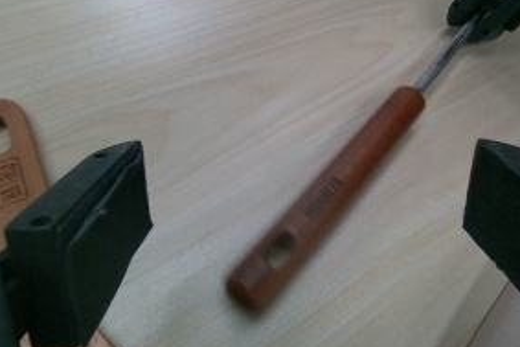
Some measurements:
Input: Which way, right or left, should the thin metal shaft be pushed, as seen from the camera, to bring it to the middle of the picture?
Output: left
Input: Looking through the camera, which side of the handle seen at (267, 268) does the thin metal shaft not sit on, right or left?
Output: left
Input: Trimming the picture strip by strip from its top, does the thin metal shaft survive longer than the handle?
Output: no
